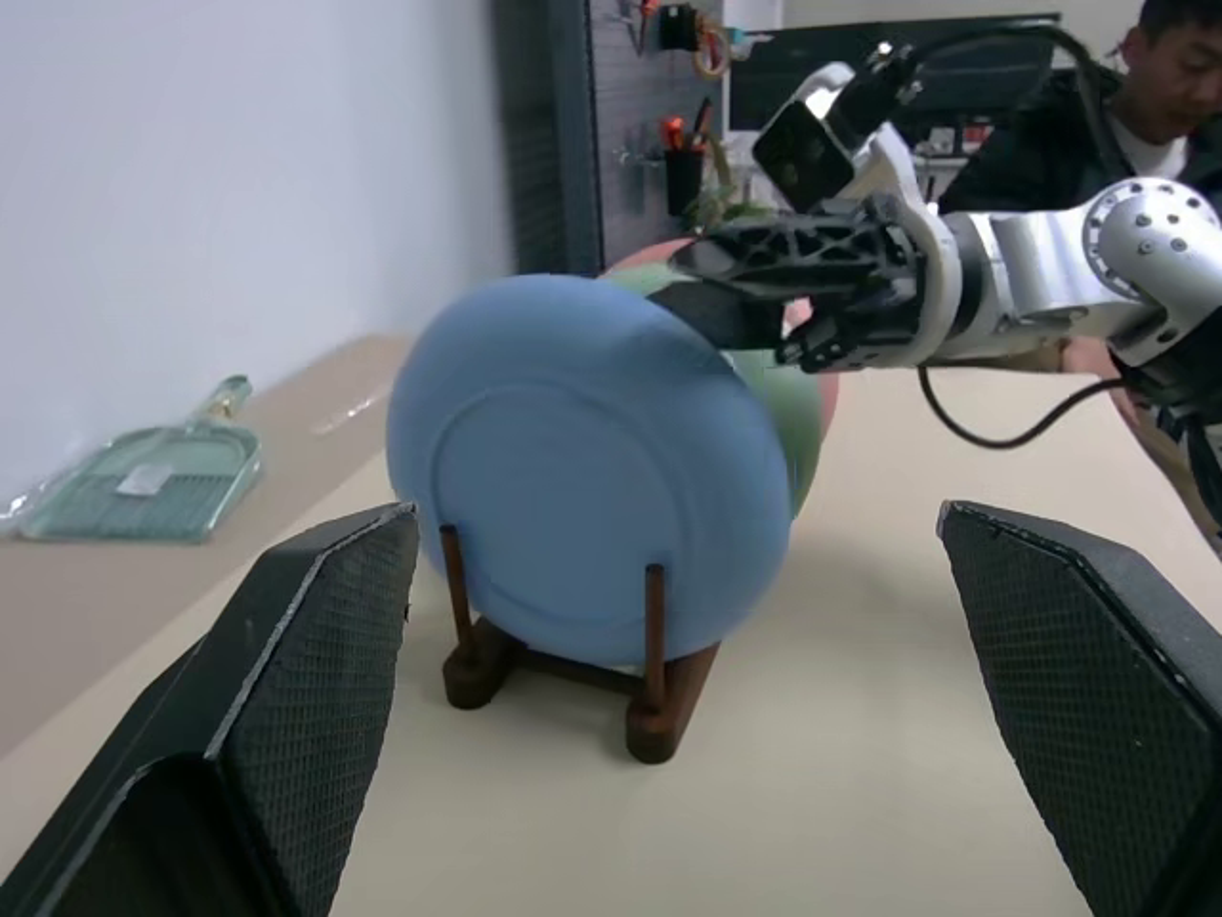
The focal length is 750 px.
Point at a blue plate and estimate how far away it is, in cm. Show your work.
Location: (592, 447)
Opposite edges: (436, 319), (738, 622)
Apparent span = sqrt((738 - 436)**2 + (622 - 319)**2) = 428 px
Real span ~ 17.0 cm
Distance from the camera = focal length * real span / apparent span = 750 * 17.0 / 428 = 29.8 cm
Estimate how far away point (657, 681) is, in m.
0.318
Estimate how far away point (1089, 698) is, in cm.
7.0
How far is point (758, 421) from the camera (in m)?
0.278
